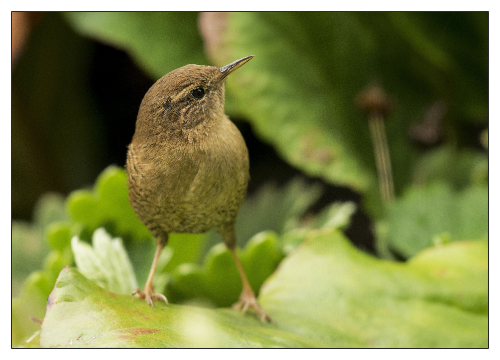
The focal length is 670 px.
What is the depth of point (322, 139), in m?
0.281
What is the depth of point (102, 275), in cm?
17.3
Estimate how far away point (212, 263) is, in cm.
21.0
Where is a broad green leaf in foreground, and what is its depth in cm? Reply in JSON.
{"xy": [301, 304], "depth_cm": 20.9}
